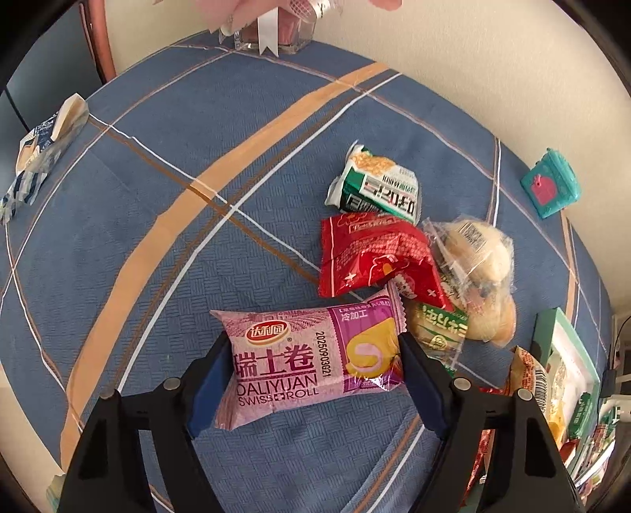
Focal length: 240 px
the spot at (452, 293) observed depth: 14.7 centimeters
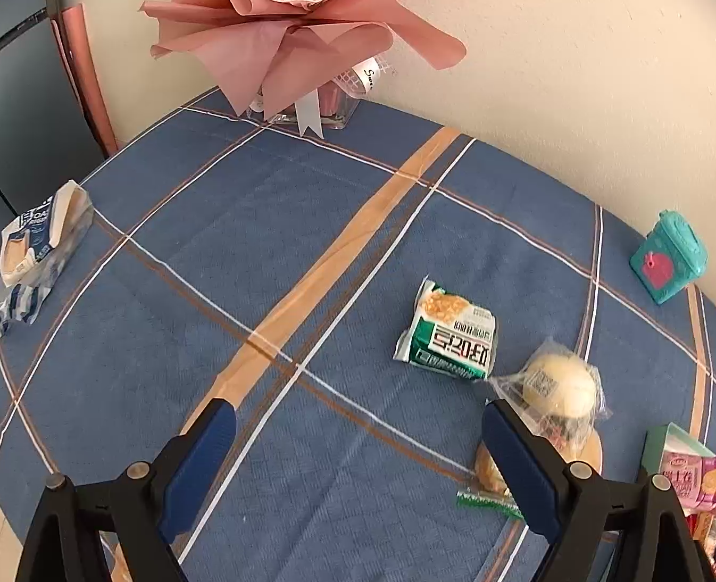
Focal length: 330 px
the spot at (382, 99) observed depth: 44.5 centimeters
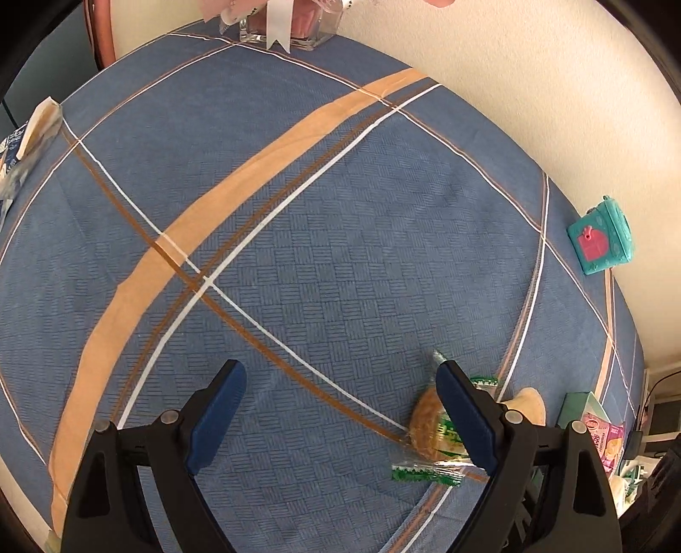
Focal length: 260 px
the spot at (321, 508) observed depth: 11.0 centimeters
